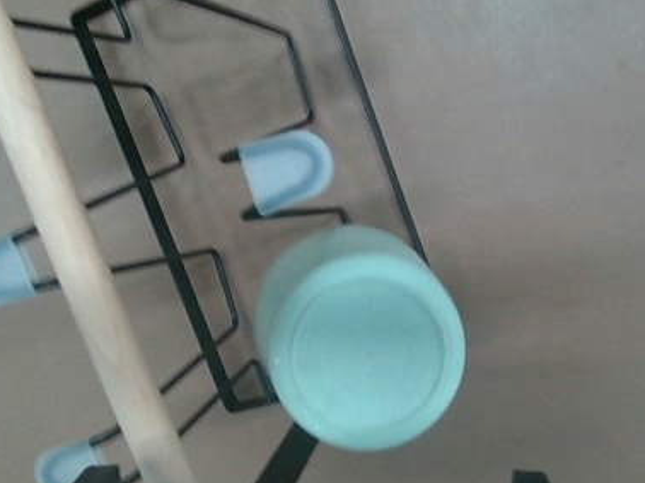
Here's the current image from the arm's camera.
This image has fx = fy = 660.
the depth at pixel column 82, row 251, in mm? 175 millimeters
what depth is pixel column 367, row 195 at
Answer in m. 0.33 meters
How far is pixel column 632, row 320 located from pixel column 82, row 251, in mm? 258 millimeters
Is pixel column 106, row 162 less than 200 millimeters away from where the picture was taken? no
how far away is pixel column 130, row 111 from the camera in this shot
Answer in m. 0.35 meters
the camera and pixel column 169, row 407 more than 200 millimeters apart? yes
